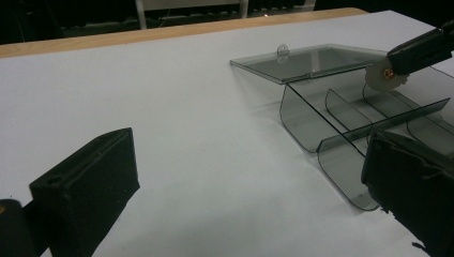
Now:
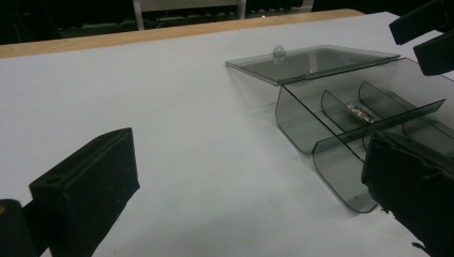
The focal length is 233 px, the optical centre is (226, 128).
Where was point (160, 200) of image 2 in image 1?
[166, 198]
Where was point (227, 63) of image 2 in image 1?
[231, 62]
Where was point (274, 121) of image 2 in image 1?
[278, 120]
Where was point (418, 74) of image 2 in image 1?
[422, 73]
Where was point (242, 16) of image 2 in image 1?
[244, 15]
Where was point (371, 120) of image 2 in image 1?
[375, 119]
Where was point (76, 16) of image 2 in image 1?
[79, 15]
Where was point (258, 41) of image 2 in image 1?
[262, 40]
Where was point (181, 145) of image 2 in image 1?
[186, 143]
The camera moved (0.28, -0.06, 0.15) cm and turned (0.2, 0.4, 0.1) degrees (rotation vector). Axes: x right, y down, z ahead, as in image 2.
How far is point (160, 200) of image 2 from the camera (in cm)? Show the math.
Same point in image 1: (166, 198)
Lens distortion: small
Without the rotation = (166, 198) rotated by (-0.2, -0.4, -0.1) degrees = (164, 199)
Disparity in x = 164 - 160 = 4 px, too small to triangulate
Depth ~ 17.0 cm
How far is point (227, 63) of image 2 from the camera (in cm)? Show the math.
Same point in image 1: (231, 62)
Lens distortion: small
Without the rotation = (231, 62) rotated by (-0.2, -0.4, -0.1) degrees = (229, 63)
Disparity in x = 229 - 227 = 2 px, too small to triangulate
Depth ~ 31.8 cm
